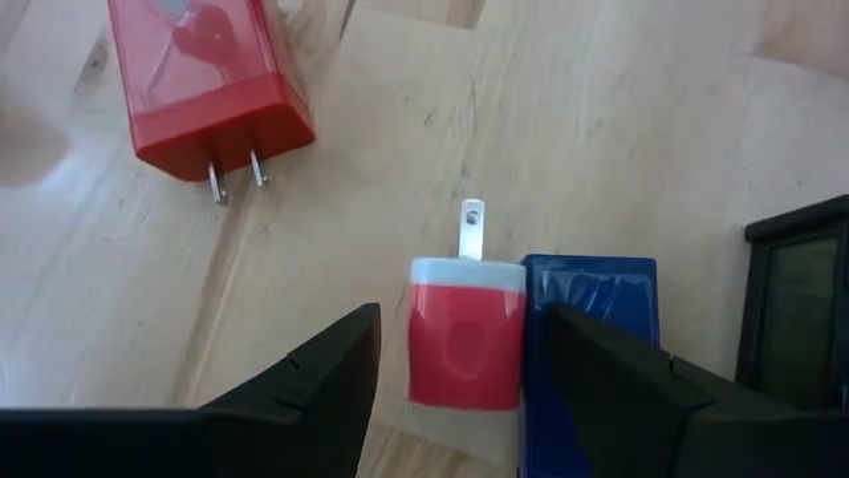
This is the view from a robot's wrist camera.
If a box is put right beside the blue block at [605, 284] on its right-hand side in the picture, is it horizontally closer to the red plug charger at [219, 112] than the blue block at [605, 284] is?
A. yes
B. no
B
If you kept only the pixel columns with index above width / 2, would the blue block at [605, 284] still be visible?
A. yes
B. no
A
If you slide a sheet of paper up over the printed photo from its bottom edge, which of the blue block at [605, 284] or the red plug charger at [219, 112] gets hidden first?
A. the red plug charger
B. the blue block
B
